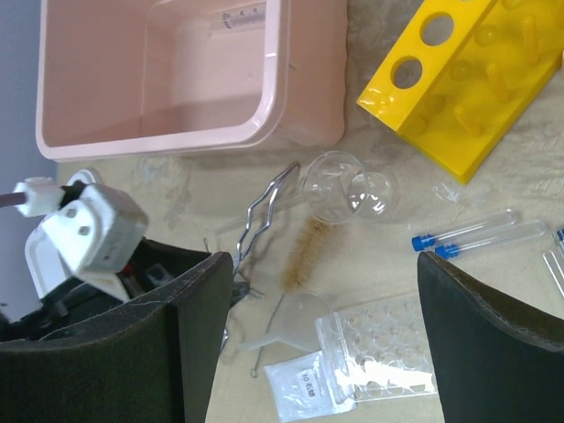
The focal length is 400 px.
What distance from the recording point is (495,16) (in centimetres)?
28.7

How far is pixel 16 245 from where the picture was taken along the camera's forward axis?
702mm

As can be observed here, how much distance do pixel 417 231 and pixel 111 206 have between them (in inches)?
9.28

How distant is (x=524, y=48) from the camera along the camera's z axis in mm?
277

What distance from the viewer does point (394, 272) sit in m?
0.345

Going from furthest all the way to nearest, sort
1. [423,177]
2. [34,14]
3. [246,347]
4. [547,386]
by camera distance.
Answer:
[34,14] → [246,347] → [423,177] → [547,386]

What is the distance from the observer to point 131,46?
479mm

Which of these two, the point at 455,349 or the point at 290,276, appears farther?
the point at 290,276

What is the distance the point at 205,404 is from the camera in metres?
0.122

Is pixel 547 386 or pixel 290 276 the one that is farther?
pixel 290 276

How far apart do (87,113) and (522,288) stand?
0.448 meters

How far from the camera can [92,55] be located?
446 millimetres

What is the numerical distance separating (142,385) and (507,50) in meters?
0.324

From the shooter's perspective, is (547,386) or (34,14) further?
(34,14)

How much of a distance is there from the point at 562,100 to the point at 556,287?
14.0 cm

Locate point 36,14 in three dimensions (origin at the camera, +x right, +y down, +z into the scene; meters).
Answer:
(-0.396, -0.321, 0.698)

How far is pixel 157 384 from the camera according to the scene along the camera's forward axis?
8.7cm

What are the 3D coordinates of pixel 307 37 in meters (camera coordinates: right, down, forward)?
(0.019, -0.129, 0.295)

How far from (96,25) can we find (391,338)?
1.442 feet

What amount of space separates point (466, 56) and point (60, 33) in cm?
38.6

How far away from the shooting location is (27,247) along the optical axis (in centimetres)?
69.1

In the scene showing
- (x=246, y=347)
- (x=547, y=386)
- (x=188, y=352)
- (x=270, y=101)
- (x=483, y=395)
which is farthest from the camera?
(x=246, y=347)

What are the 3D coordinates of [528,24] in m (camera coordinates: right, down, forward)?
(0.150, -0.114, 0.226)
